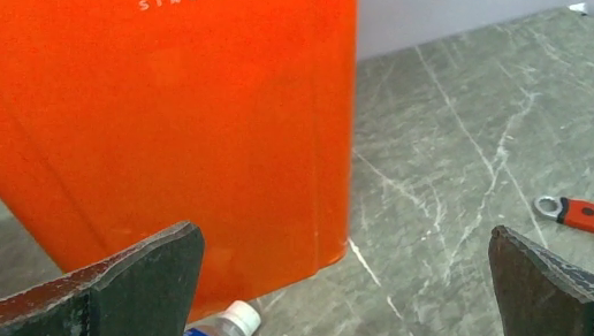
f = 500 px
Measured from the camera, pixel x=272, y=322 is 46.2 centimeters away.
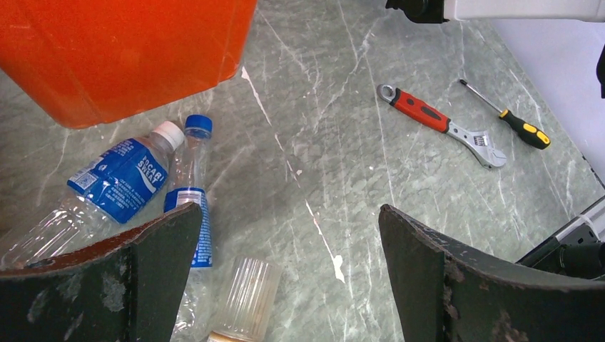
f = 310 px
Measured from the camera, pixel x=313, y=70 is 48.5 centimeters away.
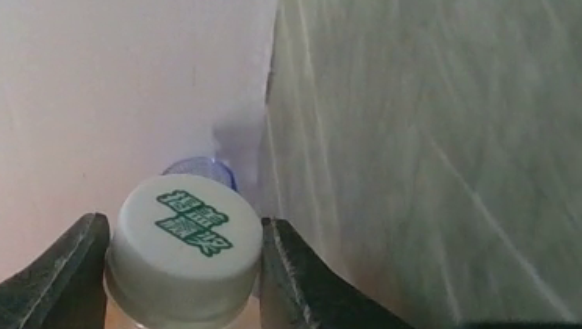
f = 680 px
Measured from the camera, pixel x=47, y=229 is 27.7 centimeters away.
